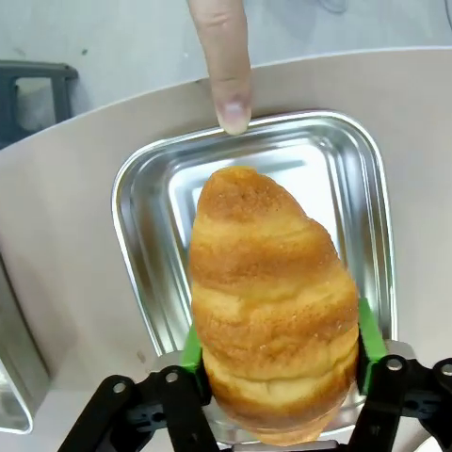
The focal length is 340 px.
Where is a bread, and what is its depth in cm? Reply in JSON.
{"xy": [274, 292], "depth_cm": 9.7}
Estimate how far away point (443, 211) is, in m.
0.199
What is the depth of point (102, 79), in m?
0.909
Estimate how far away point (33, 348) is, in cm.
21.9
